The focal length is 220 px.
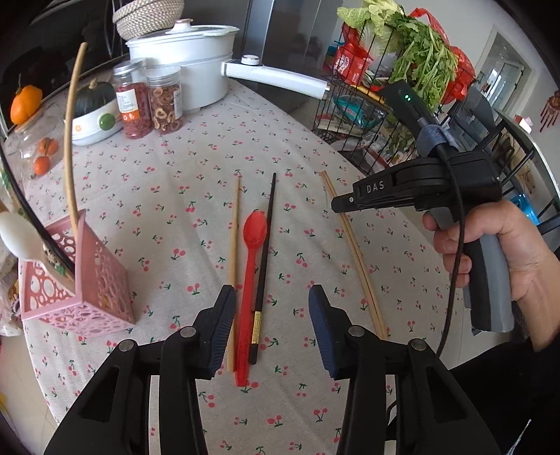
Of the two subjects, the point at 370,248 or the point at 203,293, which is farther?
the point at 370,248

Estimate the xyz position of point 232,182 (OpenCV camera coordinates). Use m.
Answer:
(-0.057, -0.074, 0.289)

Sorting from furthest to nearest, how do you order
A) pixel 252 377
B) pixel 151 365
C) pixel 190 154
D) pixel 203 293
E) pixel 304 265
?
pixel 190 154, pixel 304 265, pixel 203 293, pixel 252 377, pixel 151 365

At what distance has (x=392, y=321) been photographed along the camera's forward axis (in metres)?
0.211

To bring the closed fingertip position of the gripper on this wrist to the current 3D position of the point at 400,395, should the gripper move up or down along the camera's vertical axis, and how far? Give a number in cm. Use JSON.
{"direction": "down", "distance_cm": 2.4}

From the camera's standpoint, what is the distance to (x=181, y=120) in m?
0.332

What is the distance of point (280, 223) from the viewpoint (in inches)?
10.43

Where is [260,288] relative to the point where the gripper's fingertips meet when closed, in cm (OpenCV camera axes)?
(-1.3, 1.8, 8.2)

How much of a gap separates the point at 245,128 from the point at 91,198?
0.967ft

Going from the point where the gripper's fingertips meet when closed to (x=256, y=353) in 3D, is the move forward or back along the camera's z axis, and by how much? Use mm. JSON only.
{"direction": "forward", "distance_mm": 48}

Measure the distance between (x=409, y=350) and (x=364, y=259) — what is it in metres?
0.201

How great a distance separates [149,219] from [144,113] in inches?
8.39

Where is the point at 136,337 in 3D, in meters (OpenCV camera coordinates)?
(-0.136, 0.100, 0.164)

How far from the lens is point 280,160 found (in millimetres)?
331

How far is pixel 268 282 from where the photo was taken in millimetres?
222

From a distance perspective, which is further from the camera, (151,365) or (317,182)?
(317,182)

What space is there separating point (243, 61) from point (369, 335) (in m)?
0.451

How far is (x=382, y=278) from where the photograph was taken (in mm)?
239

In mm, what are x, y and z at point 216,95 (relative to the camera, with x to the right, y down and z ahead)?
(-121, -295, 370)

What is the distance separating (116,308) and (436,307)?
0.377m

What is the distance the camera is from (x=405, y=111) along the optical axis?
11.7cm

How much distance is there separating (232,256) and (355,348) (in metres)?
0.176

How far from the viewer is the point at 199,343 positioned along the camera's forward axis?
0.240 feet

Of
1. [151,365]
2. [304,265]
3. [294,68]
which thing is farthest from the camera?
[294,68]

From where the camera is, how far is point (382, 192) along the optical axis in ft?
0.427

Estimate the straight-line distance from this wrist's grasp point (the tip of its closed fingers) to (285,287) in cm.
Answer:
9.5

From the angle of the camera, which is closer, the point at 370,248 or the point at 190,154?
the point at 370,248
